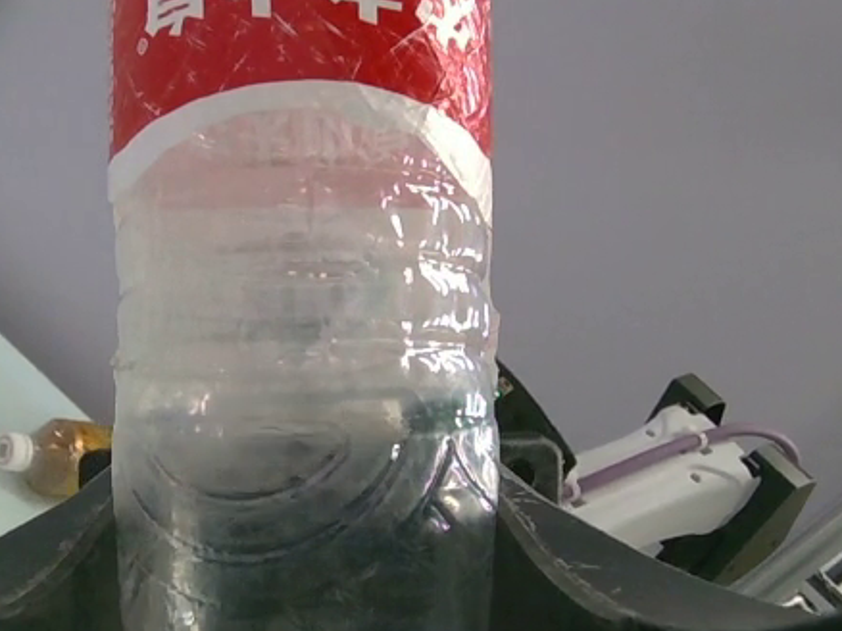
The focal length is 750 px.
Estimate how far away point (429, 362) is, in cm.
10.3
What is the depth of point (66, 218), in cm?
84.1
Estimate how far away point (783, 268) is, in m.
0.73
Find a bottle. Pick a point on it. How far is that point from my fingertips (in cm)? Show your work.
Where the fingertips would meet: pixel (310, 458), depth: about 14.9 cm
Bottle: pixel (302, 185), depth: about 9.9 cm
Forward = object depth - fingertip depth = 9.9 - 14.9 = -5.0 cm
Right of the fingertips: about 0.0 cm
Down from the fingertips: about -4.2 cm
Total distance = sqrt(forward^2 + right^2 + down^2) = sqrt((-5.0)^2 + 0.0^2 + (-4.2)^2) = 6.5 cm
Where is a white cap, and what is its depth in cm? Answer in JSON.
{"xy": [16, 449], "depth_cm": 59.9}
